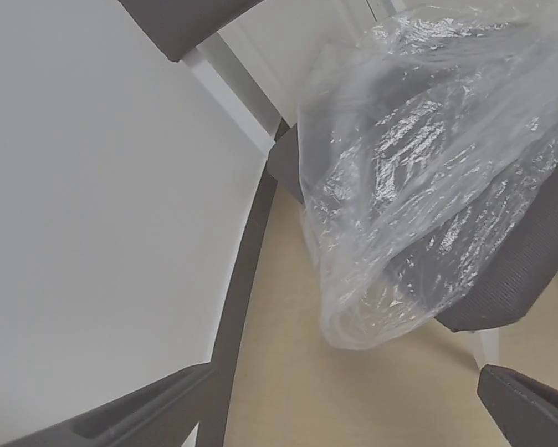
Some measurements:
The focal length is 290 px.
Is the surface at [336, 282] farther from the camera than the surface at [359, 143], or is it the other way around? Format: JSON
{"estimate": "surface at [359, 143]"}
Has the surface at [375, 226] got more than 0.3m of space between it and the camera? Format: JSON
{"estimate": false}
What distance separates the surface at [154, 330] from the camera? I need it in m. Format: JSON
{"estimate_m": 0.651}
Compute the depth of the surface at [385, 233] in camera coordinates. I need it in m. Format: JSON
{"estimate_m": 0.151}
